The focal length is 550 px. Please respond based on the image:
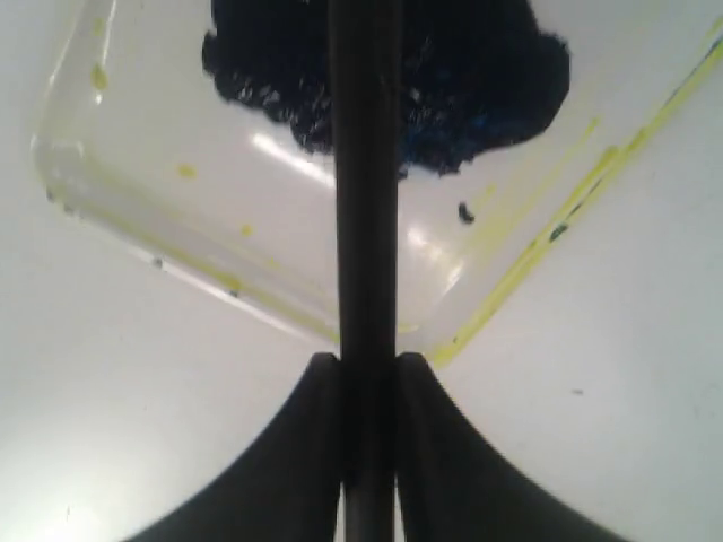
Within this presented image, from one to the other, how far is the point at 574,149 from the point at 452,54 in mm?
59

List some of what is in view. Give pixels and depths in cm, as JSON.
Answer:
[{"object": "blob", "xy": [476, 79], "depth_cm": 20.2}, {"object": "black stick", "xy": [366, 171], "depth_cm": 9.7}]

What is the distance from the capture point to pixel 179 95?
0.22 m

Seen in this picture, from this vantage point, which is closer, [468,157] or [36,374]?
[468,157]

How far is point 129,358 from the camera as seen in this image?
0.28 m

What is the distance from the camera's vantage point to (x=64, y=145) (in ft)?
0.77

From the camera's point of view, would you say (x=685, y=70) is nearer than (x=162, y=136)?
Yes

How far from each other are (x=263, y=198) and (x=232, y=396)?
0.363 ft

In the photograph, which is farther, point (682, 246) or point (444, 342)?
point (444, 342)

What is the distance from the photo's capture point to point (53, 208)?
0.817 ft

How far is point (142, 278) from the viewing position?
25.9 cm

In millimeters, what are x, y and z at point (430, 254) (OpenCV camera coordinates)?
(31, 4, 238)

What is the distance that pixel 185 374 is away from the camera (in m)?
0.28

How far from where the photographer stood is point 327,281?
0.816 feet

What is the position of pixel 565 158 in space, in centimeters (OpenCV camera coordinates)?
(7.9, -3.3, 21.4)

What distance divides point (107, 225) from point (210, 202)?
50 mm

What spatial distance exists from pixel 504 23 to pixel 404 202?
0.249 ft

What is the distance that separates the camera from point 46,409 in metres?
0.30
